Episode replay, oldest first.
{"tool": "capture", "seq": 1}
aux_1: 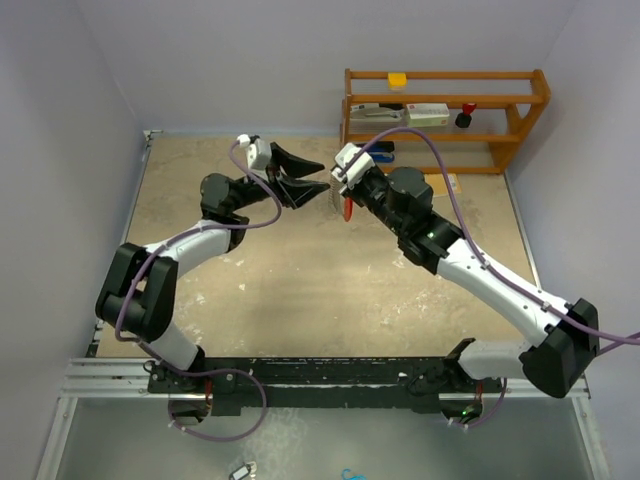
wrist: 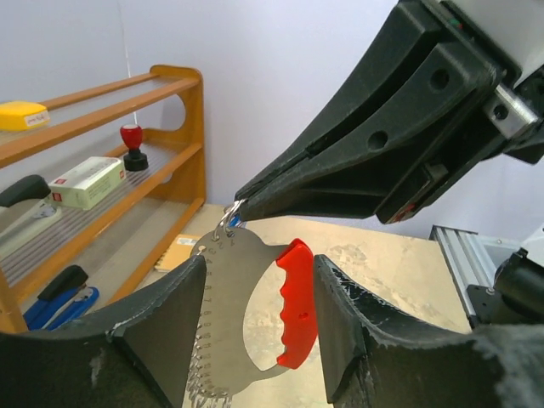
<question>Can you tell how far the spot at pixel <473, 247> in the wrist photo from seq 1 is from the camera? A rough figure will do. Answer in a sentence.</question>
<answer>Measured from the camera, the spot at pixel <473, 247> in the wrist photo from seq 1 is 71 centimetres away.</answer>
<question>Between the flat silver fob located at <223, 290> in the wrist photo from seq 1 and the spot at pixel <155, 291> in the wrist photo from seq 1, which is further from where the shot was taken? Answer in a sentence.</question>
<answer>Looking at the spot at pixel <155, 291> in the wrist photo from seq 1 and the flat silver fob located at <223, 290> in the wrist photo from seq 1, the one further back is the flat silver fob located at <223, 290> in the wrist photo from seq 1.</answer>
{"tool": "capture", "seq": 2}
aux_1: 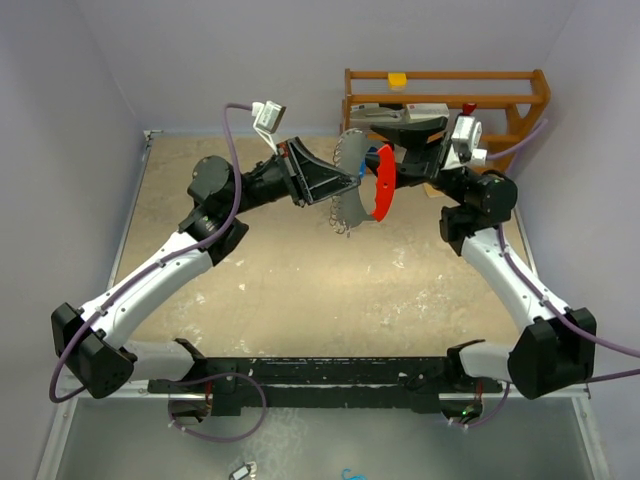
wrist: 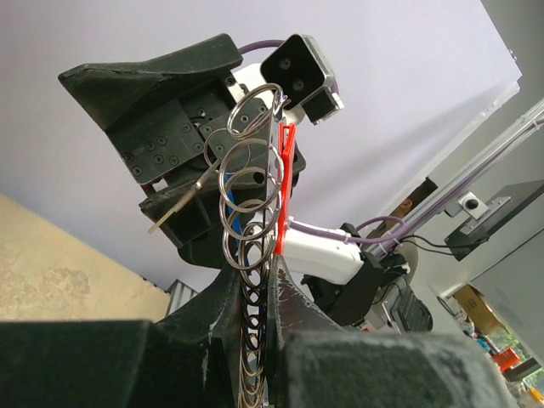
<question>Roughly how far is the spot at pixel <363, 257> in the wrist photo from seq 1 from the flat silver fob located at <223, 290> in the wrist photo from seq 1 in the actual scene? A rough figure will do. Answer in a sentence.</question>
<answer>The distance from the spot at pixel <363, 257> in the wrist photo from seq 1 to the flat silver fob located at <223, 290> in the wrist photo from seq 1 is 52 centimetres.</answer>
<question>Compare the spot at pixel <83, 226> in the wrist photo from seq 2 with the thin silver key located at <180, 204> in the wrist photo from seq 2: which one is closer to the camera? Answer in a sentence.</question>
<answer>Out of the spot at pixel <83, 226> in the wrist photo from seq 2 and the thin silver key located at <180, 204> in the wrist photo from seq 2, closest to the camera is the thin silver key located at <180, 204> in the wrist photo from seq 2.</answer>
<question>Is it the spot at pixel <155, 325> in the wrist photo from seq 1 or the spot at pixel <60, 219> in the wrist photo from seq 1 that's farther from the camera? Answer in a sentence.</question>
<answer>Of the spot at pixel <155, 325> in the wrist photo from seq 1 and the spot at pixel <60, 219> in the wrist photo from seq 1, the one sitting further away is the spot at pixel <60, 219> in the wrist photo from seq 1.</answer>
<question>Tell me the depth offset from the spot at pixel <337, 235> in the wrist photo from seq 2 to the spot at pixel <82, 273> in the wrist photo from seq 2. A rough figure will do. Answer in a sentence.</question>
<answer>Seen from the camera, the spot at pixel <82, 273> in the wrist photo from seq 2 lies further off than the spot at pixel <337, 235> in the wrist photo from seq 2 by about 21 centimetres.</answer>
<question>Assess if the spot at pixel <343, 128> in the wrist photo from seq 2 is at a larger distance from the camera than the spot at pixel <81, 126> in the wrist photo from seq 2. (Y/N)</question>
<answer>Y.</answer>
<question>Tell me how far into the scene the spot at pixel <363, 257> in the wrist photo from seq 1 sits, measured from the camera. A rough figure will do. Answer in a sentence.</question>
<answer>The camera sees the spot at pixel <363, 257> in the wrist photo from seq 1 at a depth of 67 centimetres.</answer>
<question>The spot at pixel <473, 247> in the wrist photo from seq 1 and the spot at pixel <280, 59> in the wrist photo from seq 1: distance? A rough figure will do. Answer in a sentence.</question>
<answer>The straight-line distance between the spot at pixel <473, 247> in the wrist photo from seq 1 and the spot at pixel <280, 59> in the wrist photo from seq 1 is 57 centimetres.</answer>
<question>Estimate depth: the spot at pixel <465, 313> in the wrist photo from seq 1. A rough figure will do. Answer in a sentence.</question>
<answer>Looking through the camera, the spot at pixel <465, 313> in the wrist photo from seq 1 is about 56 centimetres away.</answer>
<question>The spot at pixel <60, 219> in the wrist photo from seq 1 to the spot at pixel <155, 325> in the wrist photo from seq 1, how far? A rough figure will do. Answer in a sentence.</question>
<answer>Taking depth into account, the spot at pixel <60, 219> in the wrist photo from seq 1 and the spot at pixel <155, 325> in the wrist photo from seq 1 are 45 centimetres apart.</answer>
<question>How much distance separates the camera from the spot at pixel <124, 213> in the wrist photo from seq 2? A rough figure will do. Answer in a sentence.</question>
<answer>The spot at pixel <124, 213> in the wrist photo from seq 2 sits 73 centimetres from the camera.</answer>
